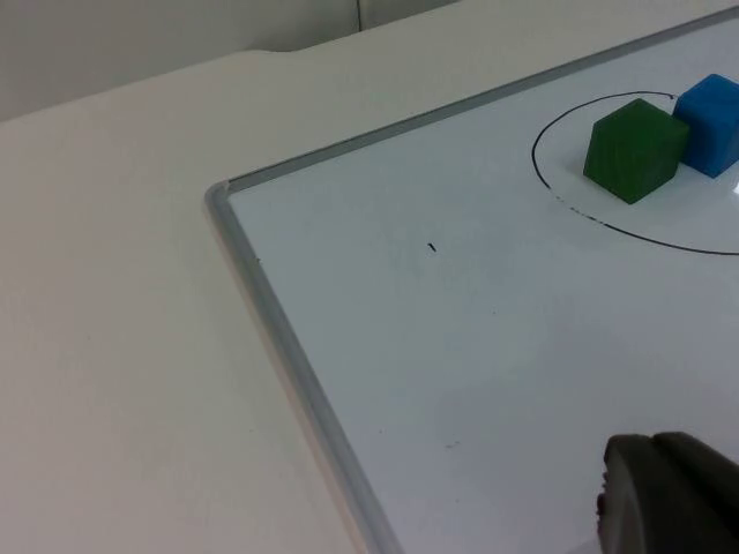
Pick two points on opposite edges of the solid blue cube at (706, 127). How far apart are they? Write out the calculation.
Actual size ≈ 7.2 cm
Edge pixels: (706, 79), (706, 173)
Apparent size = 173 - 79 = 94 px
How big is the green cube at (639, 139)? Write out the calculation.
Actual size ≈ 6.7 cm
Edge pixels: (611, 190), (657, 109)
Apparent size = sqrt((657 - 611)^2 + (190 - 109)^2) = 93 px
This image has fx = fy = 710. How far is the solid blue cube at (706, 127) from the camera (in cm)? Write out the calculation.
Depth = focal length * actual size / apparent size = 710 * 7.2 / 94 = 54.4 cm
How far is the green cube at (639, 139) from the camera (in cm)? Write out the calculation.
Depth = focal length * actual size / apparent size = 710 * 6.7 / 93 = 51.2 cm
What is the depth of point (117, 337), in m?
0.491
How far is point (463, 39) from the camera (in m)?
0.717
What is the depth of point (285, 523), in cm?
39.6
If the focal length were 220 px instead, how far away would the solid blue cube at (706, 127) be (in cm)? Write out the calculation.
Depth = focal length * actual size / apparent size = 220 * 7.2 / 94 = 16.9 cm
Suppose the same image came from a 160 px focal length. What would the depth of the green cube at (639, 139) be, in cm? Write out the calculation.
Depth = focal length * actual size / apparent size = 160 * 6.7 / 93 = 11.5 cm
